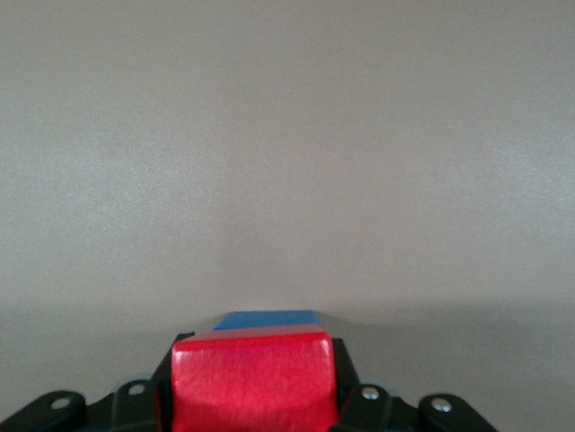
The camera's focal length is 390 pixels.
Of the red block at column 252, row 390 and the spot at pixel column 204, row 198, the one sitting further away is the spot at pixel column 204, row 198.
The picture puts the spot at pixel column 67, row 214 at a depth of 22 cm.
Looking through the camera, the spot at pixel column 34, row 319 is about 22 cm away.
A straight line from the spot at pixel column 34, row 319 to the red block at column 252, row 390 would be 16 cm long.
